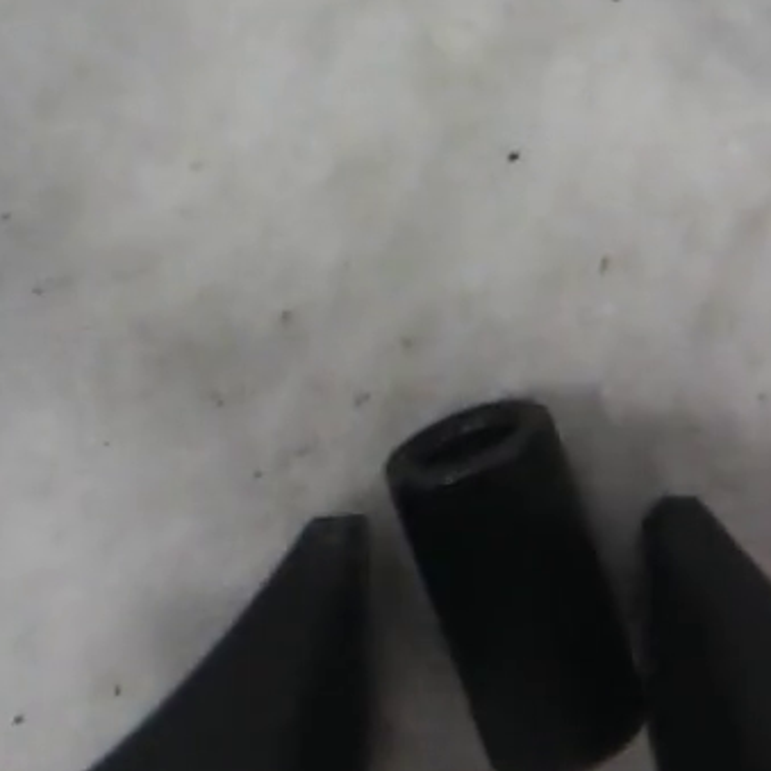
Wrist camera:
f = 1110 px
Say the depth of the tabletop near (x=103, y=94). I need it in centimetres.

11.6 centimetres

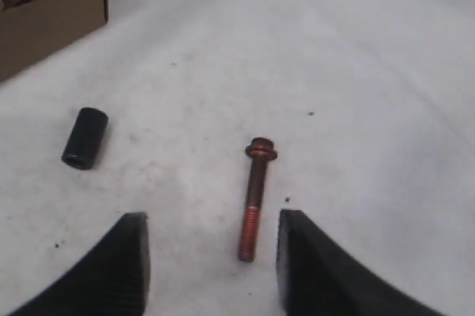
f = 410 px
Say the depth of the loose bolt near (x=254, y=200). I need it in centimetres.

24.7 centimetres

